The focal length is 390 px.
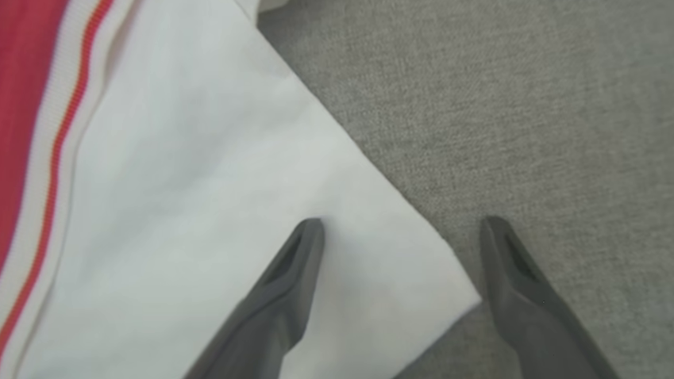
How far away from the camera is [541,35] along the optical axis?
0.09m

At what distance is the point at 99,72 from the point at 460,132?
3.72 inches

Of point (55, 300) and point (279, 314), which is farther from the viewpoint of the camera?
point (55, 300)

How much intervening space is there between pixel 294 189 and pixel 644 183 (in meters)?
0.08

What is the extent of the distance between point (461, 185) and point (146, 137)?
81mm

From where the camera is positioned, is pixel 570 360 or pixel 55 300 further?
pixel 55 300

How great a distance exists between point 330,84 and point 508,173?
0.173ft

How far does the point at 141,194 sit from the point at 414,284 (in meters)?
0.07

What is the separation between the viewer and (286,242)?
3.75 inches

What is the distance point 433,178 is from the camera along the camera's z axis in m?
0.10

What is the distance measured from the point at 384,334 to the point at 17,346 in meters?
0.10

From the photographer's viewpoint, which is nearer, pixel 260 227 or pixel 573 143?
pixel 573 143

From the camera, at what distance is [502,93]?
0.300 ft

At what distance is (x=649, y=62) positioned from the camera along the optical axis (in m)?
0.08

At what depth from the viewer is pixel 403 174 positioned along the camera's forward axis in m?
0.10

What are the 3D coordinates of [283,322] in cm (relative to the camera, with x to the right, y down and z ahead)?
(-1.0, 2.6, 8.1)

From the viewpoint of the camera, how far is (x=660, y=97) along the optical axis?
0.08 m

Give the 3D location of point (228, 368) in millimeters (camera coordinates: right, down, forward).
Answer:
(-17, 29, 68)

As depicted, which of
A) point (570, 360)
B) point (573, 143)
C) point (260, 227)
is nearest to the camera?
point (570, 360)

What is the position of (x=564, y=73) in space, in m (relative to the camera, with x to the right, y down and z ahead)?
(0.055, -0.028, 0.086)

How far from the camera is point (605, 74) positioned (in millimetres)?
83

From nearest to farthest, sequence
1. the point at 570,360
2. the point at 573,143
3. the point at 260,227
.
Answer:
the point at 570,360, the point at 573,143, the point at 260,227

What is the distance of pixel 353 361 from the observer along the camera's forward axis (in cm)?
10.1
